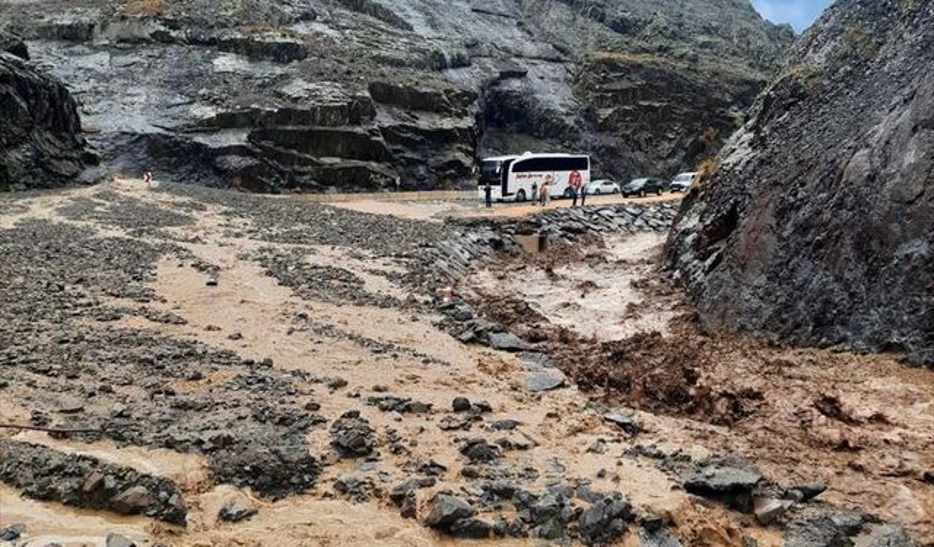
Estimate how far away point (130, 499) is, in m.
6.75
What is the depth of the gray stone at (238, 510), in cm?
703.1
